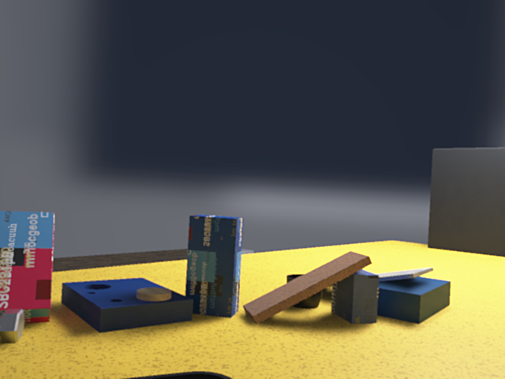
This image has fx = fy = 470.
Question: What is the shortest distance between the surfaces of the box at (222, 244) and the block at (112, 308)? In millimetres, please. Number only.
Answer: 7

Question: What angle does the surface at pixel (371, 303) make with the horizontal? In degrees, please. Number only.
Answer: 90

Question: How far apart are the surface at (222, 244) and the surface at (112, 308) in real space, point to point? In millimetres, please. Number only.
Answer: 132

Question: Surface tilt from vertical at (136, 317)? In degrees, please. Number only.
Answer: 0

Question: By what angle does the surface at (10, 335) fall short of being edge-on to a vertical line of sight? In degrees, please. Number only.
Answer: 30

